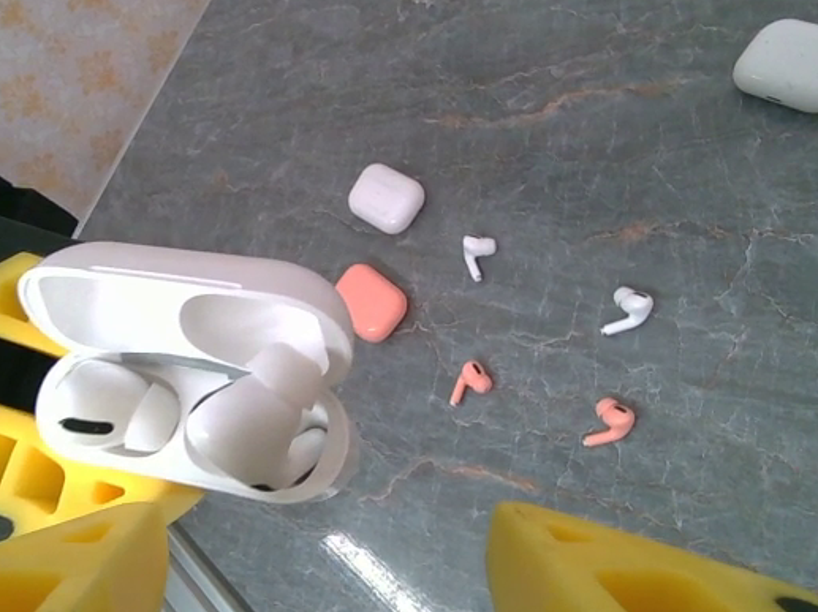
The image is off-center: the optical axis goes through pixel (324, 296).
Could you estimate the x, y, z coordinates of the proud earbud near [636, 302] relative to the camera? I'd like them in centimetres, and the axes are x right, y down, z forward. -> (18.1, 0.3, 35.6)
